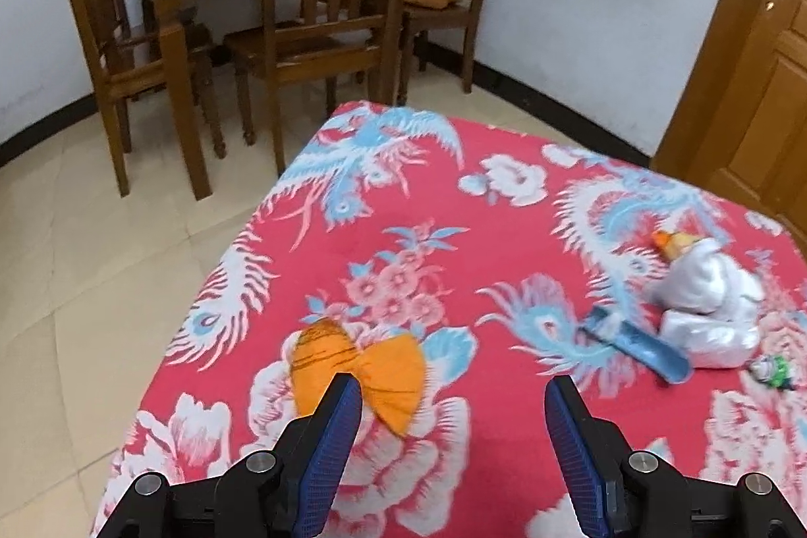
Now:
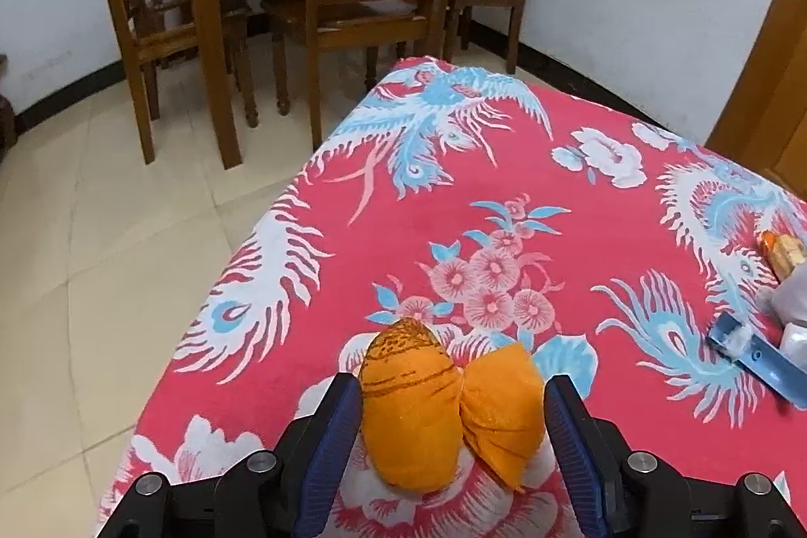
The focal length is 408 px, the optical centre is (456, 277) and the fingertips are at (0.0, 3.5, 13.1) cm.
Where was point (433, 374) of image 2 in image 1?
[337, 352]
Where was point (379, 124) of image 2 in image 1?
[316, 168]
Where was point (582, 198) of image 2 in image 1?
[481, 218]
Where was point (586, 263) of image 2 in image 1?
[476, 271]
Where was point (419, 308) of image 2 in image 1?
[339, 311]
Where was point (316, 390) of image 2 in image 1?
[265, 372]
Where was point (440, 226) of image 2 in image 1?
[358, 250]
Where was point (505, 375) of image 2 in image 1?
[392, 355]
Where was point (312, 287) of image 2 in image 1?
[263, 300]
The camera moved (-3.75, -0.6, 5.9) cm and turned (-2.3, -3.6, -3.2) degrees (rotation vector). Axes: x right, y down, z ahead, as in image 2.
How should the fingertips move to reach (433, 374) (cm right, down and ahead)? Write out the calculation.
Same point in image 1: (337, 352)
Lens distortion: too large to triangulate
Estimated depth ≈ 12.4 cm
Right of the camera = (x - centre x) * depth / focal length = (433 - 456) * 12.4 / 408 = -0.7 cm
Down from the camera = (y - centre y) * depth / focal length = (374 - 277) * 12.4 / 408 = 2.9 cm
From the fingertips = (right, down, depth) - fingertips = (-0.7, 2.9, 12.4) - (0.0, 3.5, 13.1) = (-0.7, -0.6, -0.7) cm
Between the fingers? yes
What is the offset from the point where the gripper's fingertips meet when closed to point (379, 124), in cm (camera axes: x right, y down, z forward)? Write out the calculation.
Same point in image 1: (316, 168)
Lens distortion: too large to triangulate
Estimated depth ≈ 25.2 cm
Right of the camera ≈ -5.1 cm
Down from the camera ≈ -10.1 cm
From the fingertips = (right, down, depth) - fingertips = (-5.1, -10.1, 25.2) - (0.0, 3.5, 13.1) = (-5.1, -13.6, 12.1) cm
Between the fingers? no
